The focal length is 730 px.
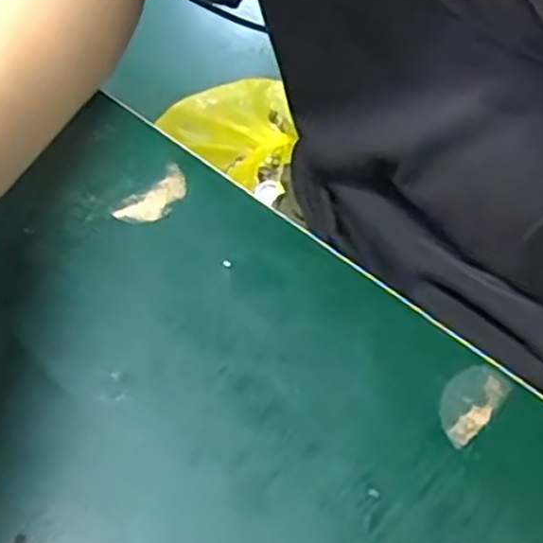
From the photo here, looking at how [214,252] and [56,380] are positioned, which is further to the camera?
[214,252]

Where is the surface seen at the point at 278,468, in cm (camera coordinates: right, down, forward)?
(0.1, 6.3, 24.0)

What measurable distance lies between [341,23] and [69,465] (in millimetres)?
240

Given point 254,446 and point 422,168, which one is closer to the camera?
point 254,446

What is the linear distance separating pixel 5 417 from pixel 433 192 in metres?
0.243

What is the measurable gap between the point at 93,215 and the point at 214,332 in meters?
0.078

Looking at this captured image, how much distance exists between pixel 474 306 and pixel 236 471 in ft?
0.602

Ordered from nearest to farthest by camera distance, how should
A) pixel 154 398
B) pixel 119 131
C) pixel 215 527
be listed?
pixel 215 527, pixel 154 398, pixel 119 131

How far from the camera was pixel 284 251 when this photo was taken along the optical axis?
292mm

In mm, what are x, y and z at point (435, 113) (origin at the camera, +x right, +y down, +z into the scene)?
(79, -78, 364)

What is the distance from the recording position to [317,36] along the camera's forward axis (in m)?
0.364

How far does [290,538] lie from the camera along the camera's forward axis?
0.749 ft

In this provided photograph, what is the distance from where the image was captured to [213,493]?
0.773 ft

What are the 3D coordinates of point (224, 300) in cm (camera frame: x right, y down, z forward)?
(-1.8, 1.1, 27.9)

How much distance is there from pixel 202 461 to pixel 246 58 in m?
1.521

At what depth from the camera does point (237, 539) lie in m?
0.228

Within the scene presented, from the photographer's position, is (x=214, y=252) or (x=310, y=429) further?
(x=214, y=252)

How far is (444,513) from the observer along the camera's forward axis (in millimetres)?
235

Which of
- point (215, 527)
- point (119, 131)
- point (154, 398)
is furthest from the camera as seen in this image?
point (119, 131)

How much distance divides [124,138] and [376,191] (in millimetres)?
149

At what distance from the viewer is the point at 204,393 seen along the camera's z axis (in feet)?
0.842

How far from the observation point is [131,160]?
1.051 ft

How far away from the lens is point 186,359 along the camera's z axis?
26.4 cm
